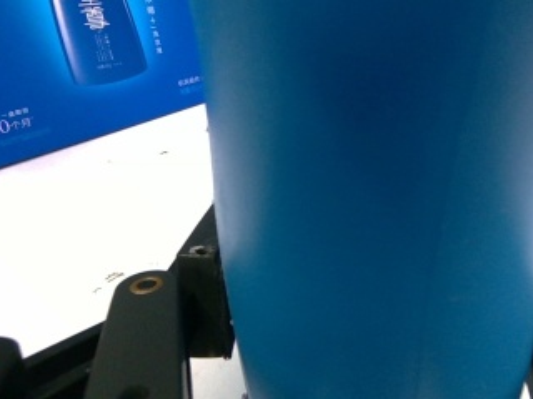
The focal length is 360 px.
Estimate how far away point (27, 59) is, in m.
0.277
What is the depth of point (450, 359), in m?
0.054
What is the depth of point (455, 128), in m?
0.040
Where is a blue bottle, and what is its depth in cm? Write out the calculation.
Pixel: (94, 20)
Opposite edges: (64, 46), (133, 27)
Size in the image = √((133 − 64)² + (46 − 27)²) = 72 px
True size ≈ 5.9 cm
Distance from the camera = focal length × true size / size in the image = 360 × 5.9 / 72 = 29.5 cm
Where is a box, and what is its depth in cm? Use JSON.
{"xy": [74, 68], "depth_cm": 30.1}
